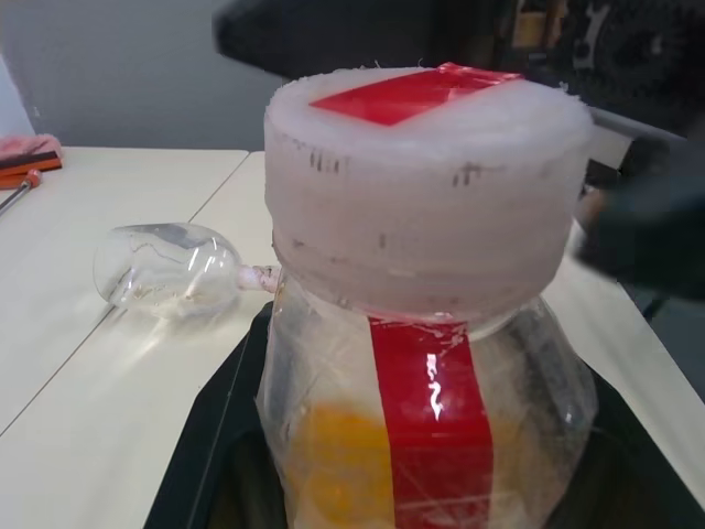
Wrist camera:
Who's closer to the camera, the surface at (99, 510) or the surface at (628, 304)?
Answer:
The surface at (99, 510)
Find which of the surface at (54, 464) and the surface at (602, 319) lies farther from the camera.
Answer:
The surface at (602, 319)
What's the length of the vector from the surface at (12, 74) to the surface at (602, 319) (centimeters)?
Answer:
82.0 cm
Estimate the camera's range to the surface at (12, 74). Report lengths in centimeters.
Answer:
62.8 cm
The surface at (186, 305) — depth (centimeters)?
Answer:
28.4 cm
Depth to the surface at (131, 386), please. Report lengths in centimeters.
Answer:
25.8 cm
Roughly how far is the surface at (99, 510) from the surface at (131, 386) in the actual scene (centimeters)?
Answer:
7.5 cm
